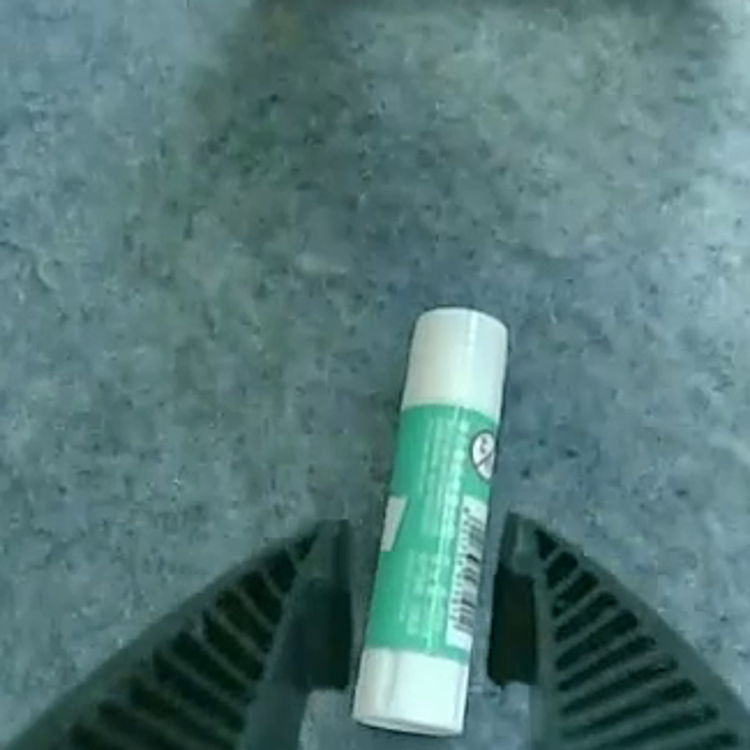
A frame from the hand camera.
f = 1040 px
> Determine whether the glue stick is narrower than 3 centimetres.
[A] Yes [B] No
[A] Yes
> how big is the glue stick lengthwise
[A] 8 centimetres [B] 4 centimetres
[A] 8 centimetres
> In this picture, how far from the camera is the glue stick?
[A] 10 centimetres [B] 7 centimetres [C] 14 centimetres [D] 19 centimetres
[D] 19 centimetres
